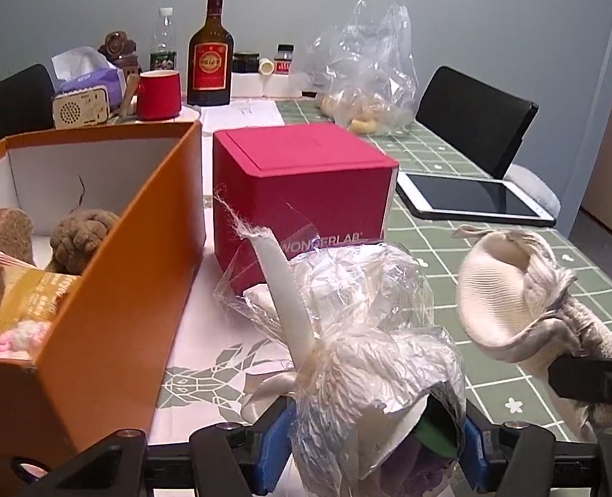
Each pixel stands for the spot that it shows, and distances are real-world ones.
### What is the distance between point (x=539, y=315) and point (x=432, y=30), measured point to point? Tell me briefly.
Roughly 1168 mm.

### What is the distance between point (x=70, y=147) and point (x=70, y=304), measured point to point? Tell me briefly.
Roughly 289 mm.

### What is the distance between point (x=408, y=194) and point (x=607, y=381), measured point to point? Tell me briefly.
Roughly 445 mm.

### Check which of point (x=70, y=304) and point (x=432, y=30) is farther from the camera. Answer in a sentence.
It would be point (x=432, y=30).

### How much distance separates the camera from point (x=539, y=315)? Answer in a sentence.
Its depth is about 166 mm.

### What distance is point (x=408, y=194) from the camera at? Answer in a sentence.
I'd say 564 mm.

